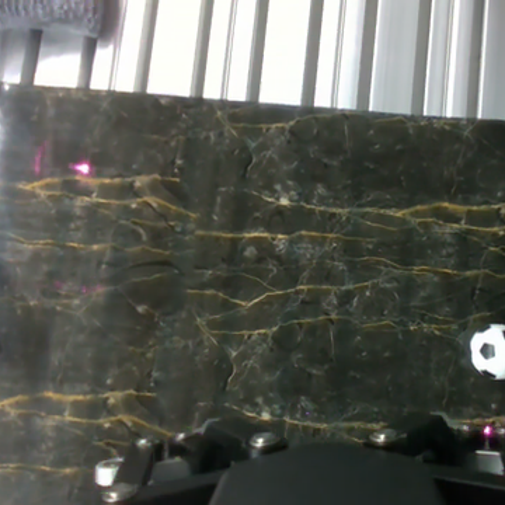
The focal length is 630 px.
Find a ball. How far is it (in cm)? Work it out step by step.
Pixel: (495, 341)
Edges: (497, 324), (497, 379)
Span in pixels = 379 - 324 = 55 px
Real span ≈ 3.5 cm
Depth = focal length × real span / span in pixels = 630 × 3.5 / 55 = 40.1 cm
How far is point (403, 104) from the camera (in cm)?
46.0
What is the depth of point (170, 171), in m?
0.444
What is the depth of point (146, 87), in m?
0.454
